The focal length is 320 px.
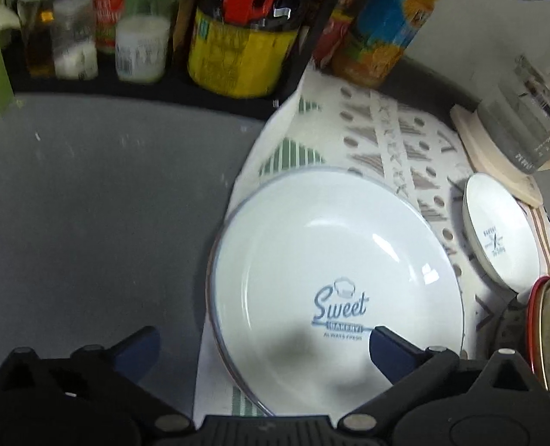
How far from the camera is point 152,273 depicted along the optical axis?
0.219m

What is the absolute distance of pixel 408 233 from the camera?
0.856ft

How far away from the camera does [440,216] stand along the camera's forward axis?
1.116 ft

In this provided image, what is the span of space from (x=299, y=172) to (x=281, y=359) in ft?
0.442

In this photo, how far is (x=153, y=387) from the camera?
181mm

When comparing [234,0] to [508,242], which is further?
[508,242]

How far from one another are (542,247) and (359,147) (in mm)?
398

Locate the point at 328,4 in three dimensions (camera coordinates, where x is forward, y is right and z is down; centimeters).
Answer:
(20.6, 4.2, -17.2)

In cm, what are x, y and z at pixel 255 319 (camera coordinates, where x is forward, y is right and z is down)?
(21.0, -1.3, 6.6)

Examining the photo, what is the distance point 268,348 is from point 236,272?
5.7 centimetres

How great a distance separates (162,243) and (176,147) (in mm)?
96

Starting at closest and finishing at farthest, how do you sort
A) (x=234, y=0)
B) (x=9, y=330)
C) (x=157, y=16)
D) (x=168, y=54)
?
1. (x=9, y=330)
2. (x=234, y=0)
3. (x=157, y=16)
4. (x=168, y=54)

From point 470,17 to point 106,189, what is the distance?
1.802 feet

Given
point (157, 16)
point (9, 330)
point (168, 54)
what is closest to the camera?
point (9, 330)

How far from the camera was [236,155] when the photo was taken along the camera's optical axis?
292mm

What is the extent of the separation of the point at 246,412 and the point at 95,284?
0.457 ft

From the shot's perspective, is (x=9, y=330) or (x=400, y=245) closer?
(x=9, y=330)

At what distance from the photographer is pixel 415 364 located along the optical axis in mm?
96

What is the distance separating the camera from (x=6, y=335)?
0.524 feet

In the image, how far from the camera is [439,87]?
1.523 ft

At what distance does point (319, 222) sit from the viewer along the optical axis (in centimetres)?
26.0

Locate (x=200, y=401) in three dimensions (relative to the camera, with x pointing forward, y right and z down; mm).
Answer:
(182, -49, 116)

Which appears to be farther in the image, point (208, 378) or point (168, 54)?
point (168, 54)
